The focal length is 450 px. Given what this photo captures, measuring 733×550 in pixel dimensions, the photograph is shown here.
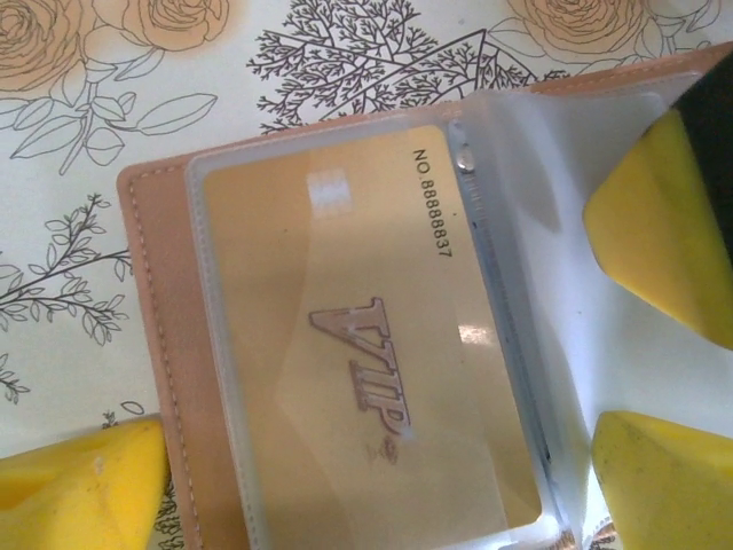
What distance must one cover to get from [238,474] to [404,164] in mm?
74

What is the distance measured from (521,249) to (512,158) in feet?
0.067

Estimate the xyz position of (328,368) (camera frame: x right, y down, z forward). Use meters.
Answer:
(-0.009, 0.019, 0.093)

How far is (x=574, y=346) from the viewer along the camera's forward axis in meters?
0.096

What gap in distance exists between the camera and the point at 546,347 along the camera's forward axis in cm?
9.6

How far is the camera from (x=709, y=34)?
0.390 feet

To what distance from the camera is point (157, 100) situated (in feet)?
0.362

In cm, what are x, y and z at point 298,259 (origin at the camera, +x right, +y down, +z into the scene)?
(-1.5, -0.3, 9.5)

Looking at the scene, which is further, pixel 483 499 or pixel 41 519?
pixel 483 499

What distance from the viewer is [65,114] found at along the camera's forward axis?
0.109 m

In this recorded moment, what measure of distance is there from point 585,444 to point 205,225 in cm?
9.4

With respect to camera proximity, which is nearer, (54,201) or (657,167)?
(657,167)

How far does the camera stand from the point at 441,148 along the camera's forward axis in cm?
9.8

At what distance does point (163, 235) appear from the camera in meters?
0.099

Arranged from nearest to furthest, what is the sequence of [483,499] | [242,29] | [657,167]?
[657,167] → [483,499] → [242,29]

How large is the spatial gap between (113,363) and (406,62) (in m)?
0.101

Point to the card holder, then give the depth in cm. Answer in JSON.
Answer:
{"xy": [156, 344], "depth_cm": 9.7}

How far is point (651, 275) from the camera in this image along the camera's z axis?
73 mm
